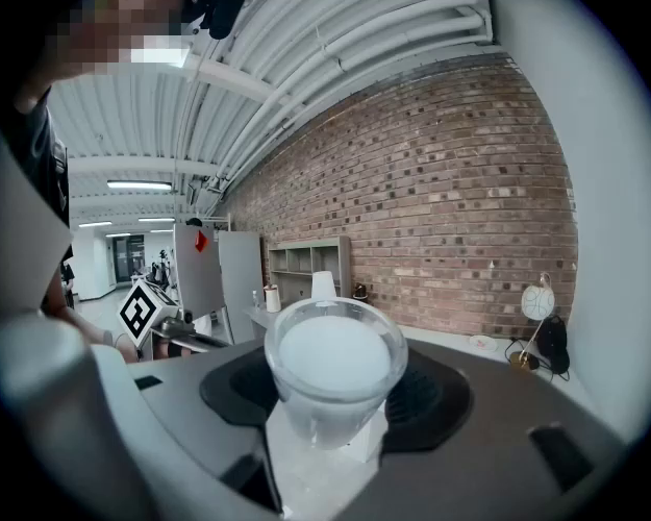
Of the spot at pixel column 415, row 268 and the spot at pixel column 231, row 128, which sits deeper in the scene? The spot at pixel column 231, row 128.
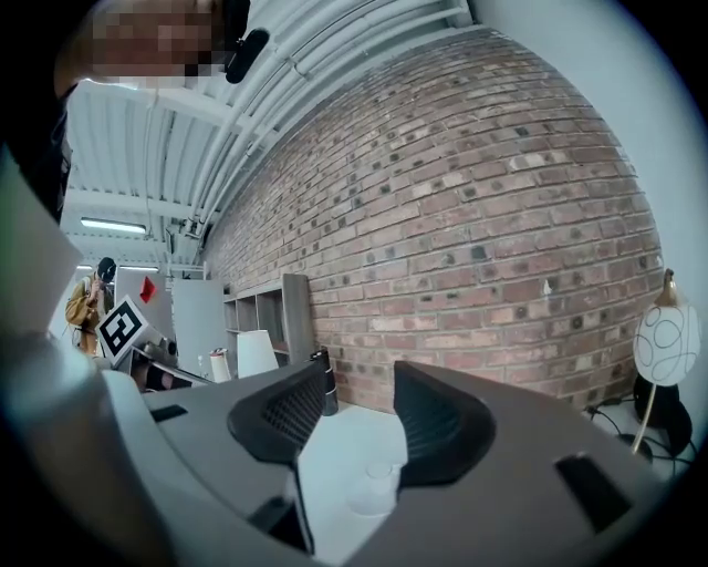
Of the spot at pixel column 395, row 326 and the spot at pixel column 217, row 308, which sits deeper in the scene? The spot at pixel column 217, row 308.
